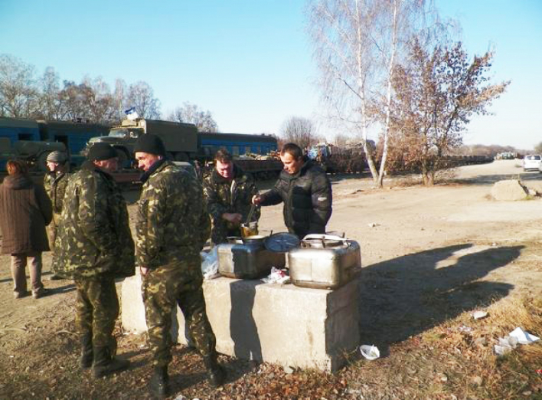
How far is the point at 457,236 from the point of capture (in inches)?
303

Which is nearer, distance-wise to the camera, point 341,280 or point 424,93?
point 341,280

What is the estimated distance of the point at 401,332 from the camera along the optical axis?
3.58 metres

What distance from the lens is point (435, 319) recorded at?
3.83m

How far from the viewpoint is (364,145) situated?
64.1 feet

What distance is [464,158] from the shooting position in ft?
173

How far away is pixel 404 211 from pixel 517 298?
24.9 ft

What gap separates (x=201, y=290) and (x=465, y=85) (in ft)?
61.6

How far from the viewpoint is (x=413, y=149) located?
18.8 meters

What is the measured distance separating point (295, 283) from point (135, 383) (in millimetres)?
1352

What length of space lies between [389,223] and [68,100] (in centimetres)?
4850

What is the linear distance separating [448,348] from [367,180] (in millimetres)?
22904

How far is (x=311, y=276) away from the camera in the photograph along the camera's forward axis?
9.55 ft

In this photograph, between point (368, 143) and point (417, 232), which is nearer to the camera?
point (417, 232)

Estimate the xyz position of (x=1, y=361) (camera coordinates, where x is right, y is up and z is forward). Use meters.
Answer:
(-2.20, -1.31, 3.39)

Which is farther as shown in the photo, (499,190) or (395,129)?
(395,129)

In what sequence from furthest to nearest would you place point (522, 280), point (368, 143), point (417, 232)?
1. point (368, 143)
2. point (417, 232)
3. point (522, 280)

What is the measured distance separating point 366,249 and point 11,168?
5154mm

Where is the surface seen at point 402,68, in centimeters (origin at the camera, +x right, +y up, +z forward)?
(571, 571, 1811)

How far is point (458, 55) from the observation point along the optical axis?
18.2 metres

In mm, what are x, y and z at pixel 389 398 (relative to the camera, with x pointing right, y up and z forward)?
(754, -1266, 2654)

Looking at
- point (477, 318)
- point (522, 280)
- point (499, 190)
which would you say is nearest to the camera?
point (477, 318)

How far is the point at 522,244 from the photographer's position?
6.70 metres
